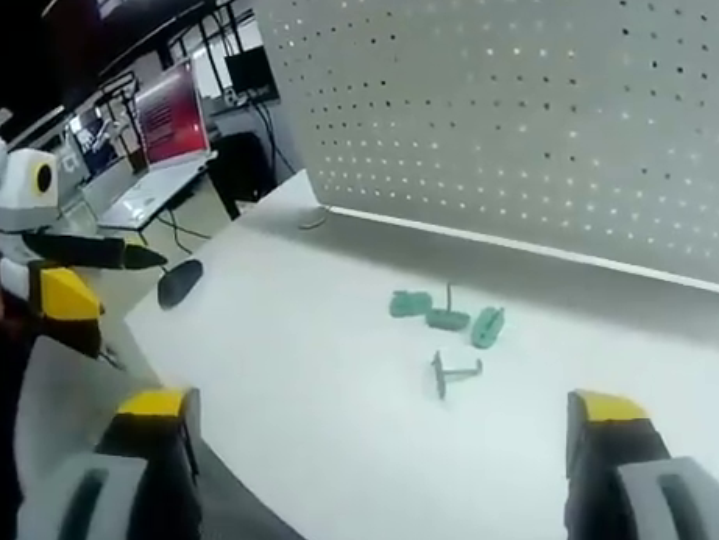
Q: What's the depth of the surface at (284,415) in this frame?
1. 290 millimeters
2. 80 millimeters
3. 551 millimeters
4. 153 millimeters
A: 1.
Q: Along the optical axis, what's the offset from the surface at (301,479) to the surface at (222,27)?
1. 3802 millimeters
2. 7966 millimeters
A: 1.
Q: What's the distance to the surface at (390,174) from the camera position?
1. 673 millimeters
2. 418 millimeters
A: 2.
